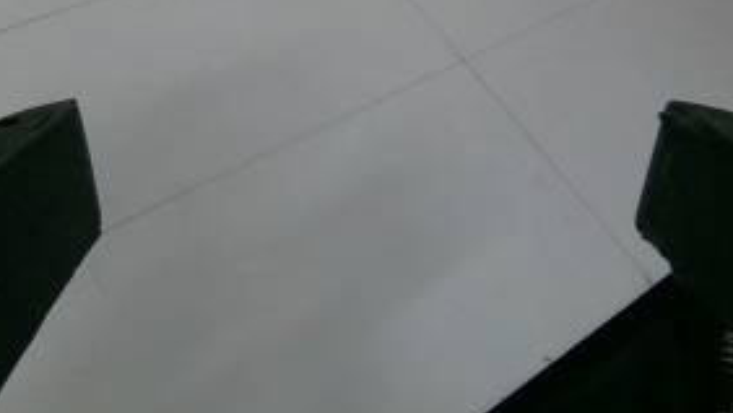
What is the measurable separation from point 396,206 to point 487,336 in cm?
5.1

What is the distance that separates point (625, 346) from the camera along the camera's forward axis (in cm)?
19.1

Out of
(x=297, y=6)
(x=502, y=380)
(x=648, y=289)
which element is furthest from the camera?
(x=297, y=6)

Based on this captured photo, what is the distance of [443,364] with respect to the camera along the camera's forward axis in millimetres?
177

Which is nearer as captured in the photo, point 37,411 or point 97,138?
point 37,411

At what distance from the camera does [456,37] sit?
234 mm

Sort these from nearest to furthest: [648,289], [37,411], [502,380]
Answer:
[37,411]
[502,380]
[648,289]

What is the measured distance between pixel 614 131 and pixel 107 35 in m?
0.200

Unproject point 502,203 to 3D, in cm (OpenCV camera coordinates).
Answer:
(4.8, -0.1, 20.4)

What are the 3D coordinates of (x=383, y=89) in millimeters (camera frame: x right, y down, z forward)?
(6, -45, 216)

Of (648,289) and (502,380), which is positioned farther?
(648,289)

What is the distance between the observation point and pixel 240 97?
203 mm

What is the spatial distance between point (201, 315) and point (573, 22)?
0.647ft

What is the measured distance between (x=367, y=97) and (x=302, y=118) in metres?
0.027

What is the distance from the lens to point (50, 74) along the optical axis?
0.194 meters

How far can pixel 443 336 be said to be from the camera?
0.181 meters

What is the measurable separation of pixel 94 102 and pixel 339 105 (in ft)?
0.288

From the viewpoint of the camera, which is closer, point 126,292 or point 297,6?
point 126,292

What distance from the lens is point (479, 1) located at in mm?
245

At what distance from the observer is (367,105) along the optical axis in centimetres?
21.2

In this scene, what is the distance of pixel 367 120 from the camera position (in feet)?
0.686

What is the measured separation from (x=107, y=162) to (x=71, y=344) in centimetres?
6.0

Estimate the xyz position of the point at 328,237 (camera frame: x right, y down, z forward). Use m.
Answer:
(-0.013, 0.010, 0.187)
